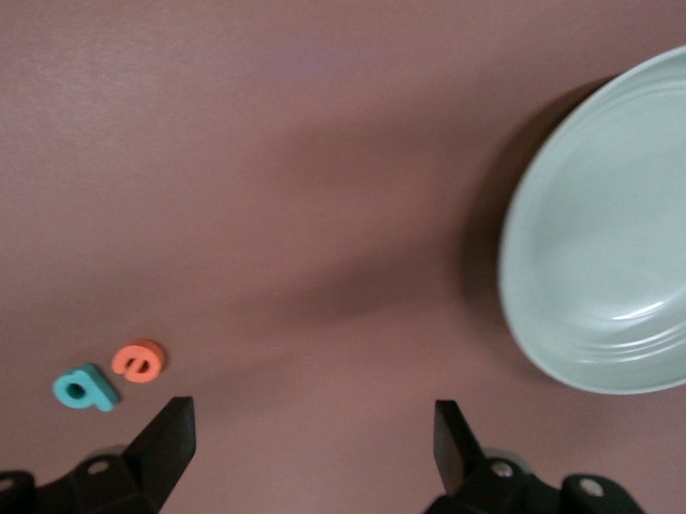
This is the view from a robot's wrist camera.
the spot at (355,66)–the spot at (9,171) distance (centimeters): 18
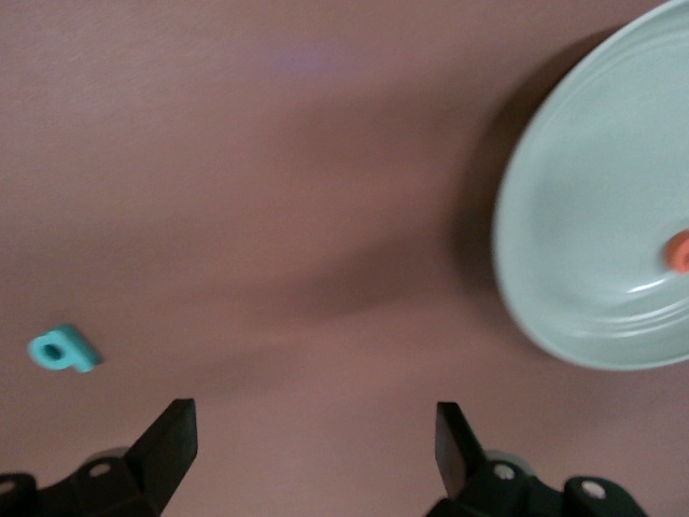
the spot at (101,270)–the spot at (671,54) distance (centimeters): 31
